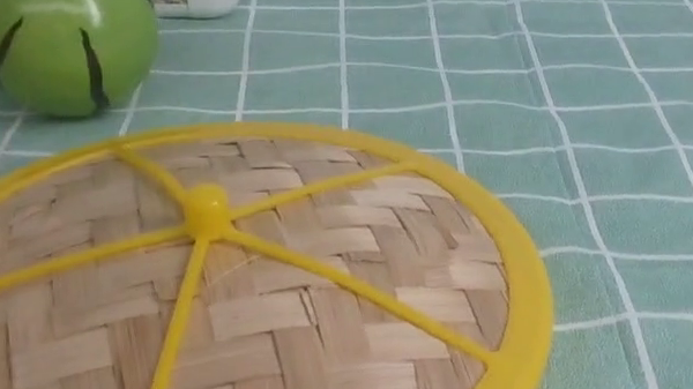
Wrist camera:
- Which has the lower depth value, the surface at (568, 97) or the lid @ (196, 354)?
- The lid @ (196, 354).
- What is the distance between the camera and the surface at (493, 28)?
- 55.6 cm.
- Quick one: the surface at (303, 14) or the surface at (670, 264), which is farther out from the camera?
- The surface at (303, 14).
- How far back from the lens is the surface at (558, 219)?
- 40.5 cm.
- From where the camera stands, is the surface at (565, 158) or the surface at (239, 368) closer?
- The surface at (239, 368).
